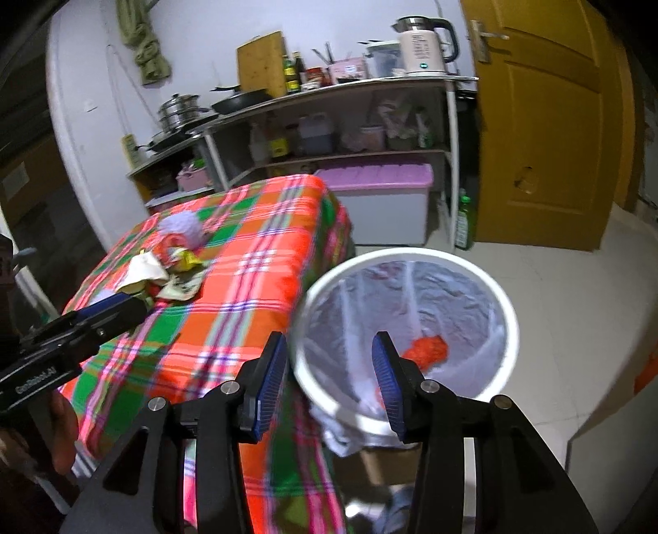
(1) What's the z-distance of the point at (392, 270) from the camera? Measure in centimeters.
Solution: 34.8 cm.
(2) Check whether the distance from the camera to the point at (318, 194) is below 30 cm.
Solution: No.
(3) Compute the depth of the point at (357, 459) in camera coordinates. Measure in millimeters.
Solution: 352 mm.
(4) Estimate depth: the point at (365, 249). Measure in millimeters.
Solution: 1142 mm.
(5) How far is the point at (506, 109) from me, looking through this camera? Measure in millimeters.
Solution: 605 mm.
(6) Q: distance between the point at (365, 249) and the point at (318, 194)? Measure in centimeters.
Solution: 71.7 cm.
